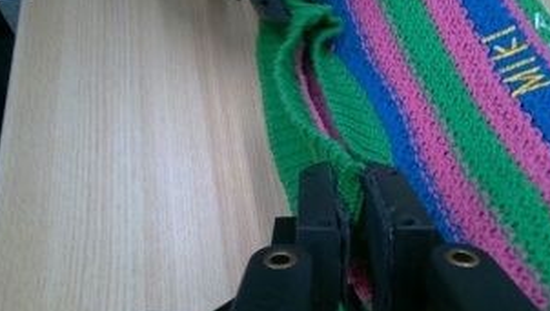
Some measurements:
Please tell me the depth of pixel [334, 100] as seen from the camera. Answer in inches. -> 5.7in.
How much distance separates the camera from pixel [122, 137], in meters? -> 0.172m.
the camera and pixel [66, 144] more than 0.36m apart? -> No.
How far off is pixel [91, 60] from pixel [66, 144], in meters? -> 0.046m.
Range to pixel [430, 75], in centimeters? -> 15.4cm.
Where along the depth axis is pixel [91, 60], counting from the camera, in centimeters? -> 19.5cm.
